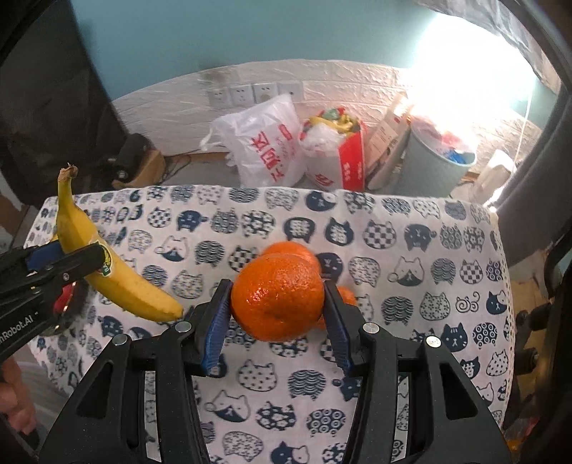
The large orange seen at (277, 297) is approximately 0.043 metres in width.
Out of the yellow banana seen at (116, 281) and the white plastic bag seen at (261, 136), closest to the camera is the yellow banana.
